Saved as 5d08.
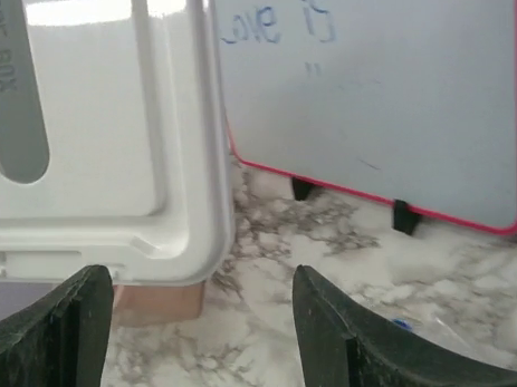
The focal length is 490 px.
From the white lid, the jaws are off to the right as seen in the photo.
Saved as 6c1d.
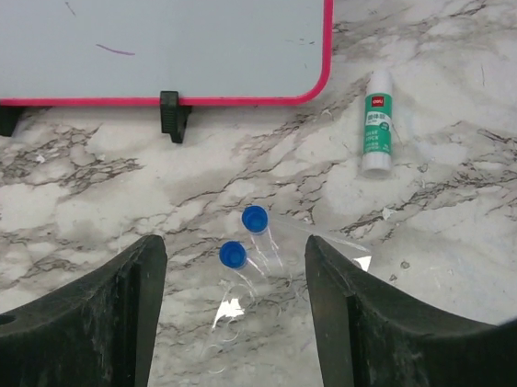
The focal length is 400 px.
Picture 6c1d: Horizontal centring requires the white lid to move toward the left.
